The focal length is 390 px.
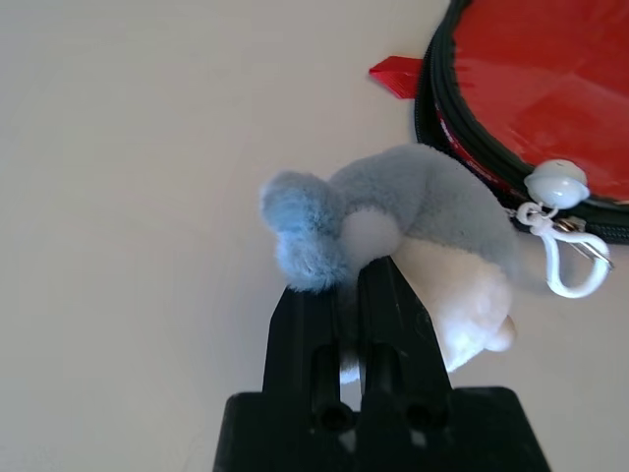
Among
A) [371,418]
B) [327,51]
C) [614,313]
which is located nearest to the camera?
[371,418]

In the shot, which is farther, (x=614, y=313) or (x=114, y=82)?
(x=114, y=82)

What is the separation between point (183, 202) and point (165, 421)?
10.7cm

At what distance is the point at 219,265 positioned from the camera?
193 mm

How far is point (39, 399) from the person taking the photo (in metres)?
0.181

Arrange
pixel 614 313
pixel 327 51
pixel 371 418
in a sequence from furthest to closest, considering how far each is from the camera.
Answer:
pixel 327 51 → pixel 614 313 → pixel 371 418

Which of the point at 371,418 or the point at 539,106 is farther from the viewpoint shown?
the point at 539,106

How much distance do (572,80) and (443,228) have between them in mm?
143

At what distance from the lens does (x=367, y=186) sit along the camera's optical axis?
4.27 inches

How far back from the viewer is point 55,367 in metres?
0.185

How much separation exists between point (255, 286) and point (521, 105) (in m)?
0.159

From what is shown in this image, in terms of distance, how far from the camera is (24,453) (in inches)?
6.83

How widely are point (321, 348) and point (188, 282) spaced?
0.419 ft

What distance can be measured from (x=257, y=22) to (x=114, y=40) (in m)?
0.096

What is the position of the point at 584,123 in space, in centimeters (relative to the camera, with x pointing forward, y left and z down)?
(18.5, -13.0, -5.5)

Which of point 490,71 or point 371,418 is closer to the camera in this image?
point 371,418

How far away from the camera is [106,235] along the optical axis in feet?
0.675

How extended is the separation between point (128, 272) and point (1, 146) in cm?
12.7

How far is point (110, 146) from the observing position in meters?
0.225

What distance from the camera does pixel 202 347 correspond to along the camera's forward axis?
0.180 m

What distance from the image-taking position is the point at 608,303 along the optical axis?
0.165m

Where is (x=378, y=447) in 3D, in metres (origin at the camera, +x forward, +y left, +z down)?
(0.056, -0.009, 0.030)

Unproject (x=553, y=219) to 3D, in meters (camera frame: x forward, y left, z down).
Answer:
(0.158, -0.098, -0.008)
